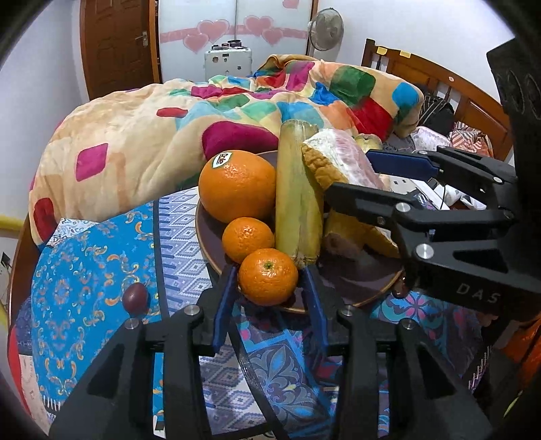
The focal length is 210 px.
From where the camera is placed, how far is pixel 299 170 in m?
0.14

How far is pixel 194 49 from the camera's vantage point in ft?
4.15

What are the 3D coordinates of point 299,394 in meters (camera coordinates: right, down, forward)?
(0.017, 0.109, 0.094)

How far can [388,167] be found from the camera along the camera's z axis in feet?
0.43

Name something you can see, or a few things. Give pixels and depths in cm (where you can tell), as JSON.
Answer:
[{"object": "small dark red fruit", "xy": [134, 296], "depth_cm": 12.0}, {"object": "wooden headboard", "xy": [440, 81]}, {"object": "brown plate", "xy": [355, 284], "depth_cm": 13.6}, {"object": "peeled pomelo wedge", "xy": [342, 162], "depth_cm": 12.0}, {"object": "rumpled multicoloured blanket", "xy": [142, 142], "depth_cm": 34.3}]

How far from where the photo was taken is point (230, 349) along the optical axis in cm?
11.4

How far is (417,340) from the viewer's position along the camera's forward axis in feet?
0.17

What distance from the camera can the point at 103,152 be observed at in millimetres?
316

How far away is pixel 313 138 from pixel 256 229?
0.07m

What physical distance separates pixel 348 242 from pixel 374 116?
52.8 cm

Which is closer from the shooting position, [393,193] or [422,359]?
[422,359]

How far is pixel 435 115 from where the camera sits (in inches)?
26.95

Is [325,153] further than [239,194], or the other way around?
[239,194]

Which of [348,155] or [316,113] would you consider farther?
[316,113]

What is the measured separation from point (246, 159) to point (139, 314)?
0.15 m

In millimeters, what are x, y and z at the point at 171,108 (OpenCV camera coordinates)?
(-266, -291, 450)

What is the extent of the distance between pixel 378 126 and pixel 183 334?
621 mm

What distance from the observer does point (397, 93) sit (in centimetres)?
43.8
